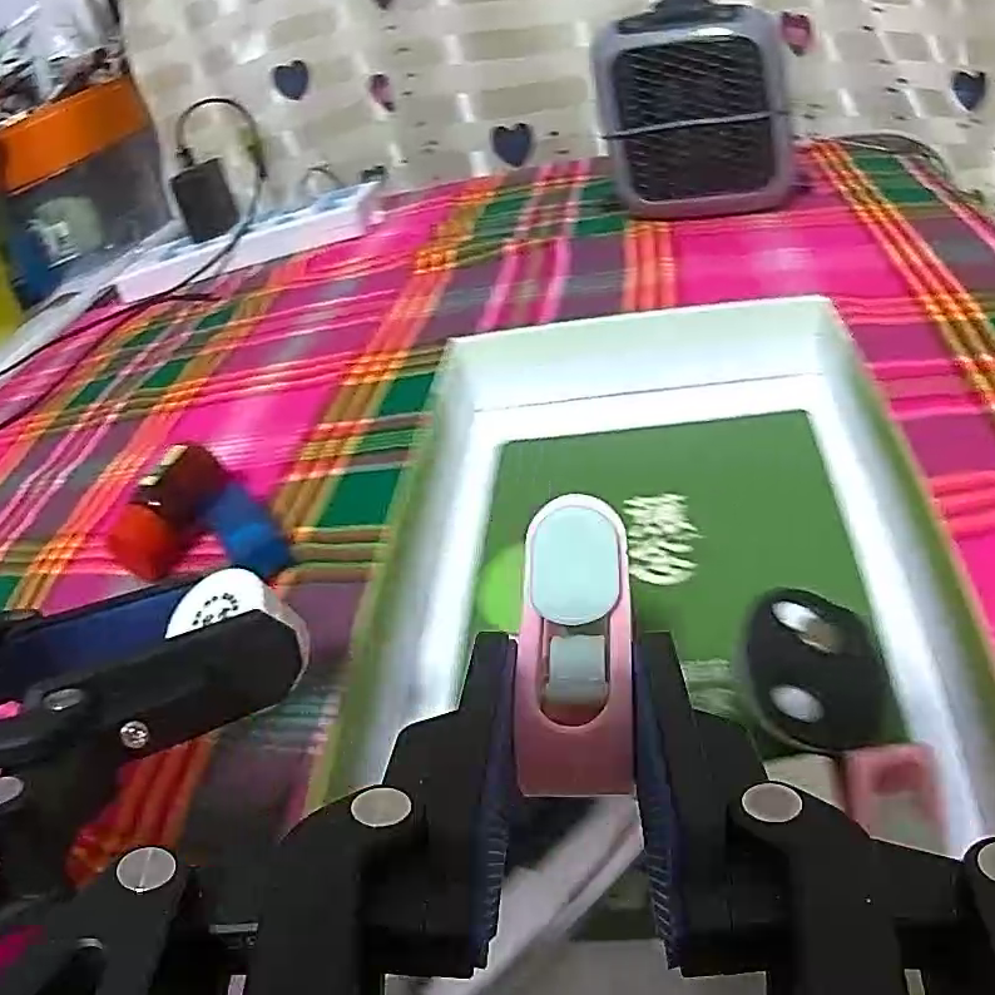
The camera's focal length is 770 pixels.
the pink clip at (572, 664), width -> Best guess: 17 mm.
